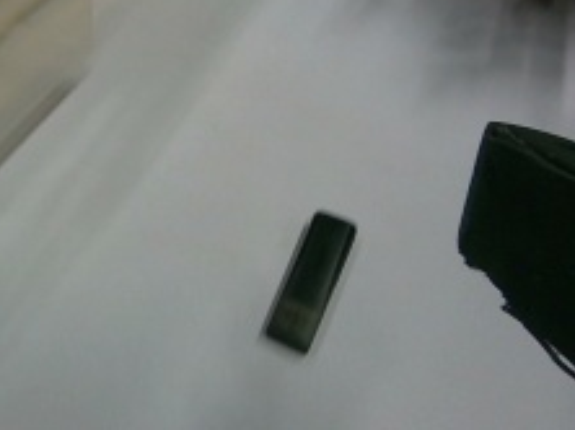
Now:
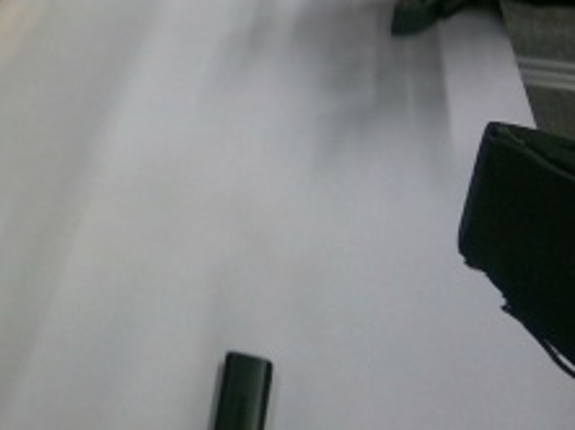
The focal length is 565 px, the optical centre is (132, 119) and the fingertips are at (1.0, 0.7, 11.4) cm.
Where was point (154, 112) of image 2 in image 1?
[271, 38]
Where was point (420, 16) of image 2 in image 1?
out of view
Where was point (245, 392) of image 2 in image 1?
[328, 244]
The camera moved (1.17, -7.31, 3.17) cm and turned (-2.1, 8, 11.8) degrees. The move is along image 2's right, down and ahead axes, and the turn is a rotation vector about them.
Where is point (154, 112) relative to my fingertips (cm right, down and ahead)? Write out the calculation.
In image 1: (271, 38)
Lens distortion: small
With the camera's turn undone = (271, 38) rotated by (2.1, -8, -11.8) degrees = (170, 1)
Shift in y = 1 - 112 = -111 px
Pixels from centre = 1 - 119 = -118 px
Depth = (focal length × move down - pixels from centre × move ahead) / shift = (565 × (-7.31) - (-118) × 3.17) / (-111) = (-4130.15 - (-374.06)) / (-111) = -3756.09 / (-111) = 33.8 cm
Right of the camera = (x - centre x) × depth / focal length = (154 - 132) × 33.8 / 565 = 1.3 cm
Down from the camera = (y - centre y) × depth / focal length = (112 - 119) × 33.8 / 565 = -0.4 cm
From the fingertips = (right, down, depth) - fingertips = (1.3, -0.4, 33.8) - (1.0, 0.7, 11.4) = (0.3, -1.1, 22.4) cm
Between the fingers? no
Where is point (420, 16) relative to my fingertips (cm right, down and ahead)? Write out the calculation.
In image 1: out of view, so can't triangulate
Estimated depth ≈ 25.4 cm
Right of the camera ≈ 13.1 cm
Down from the camera ≈ -4.7 cm
From the fingertips = (right, down, depth) - fingertips = (13.1, -4.7, 25.4) - (1.0, 0.7, 11.4) = (12.1, -5.4, 14.0) cm
Between the fingers? no
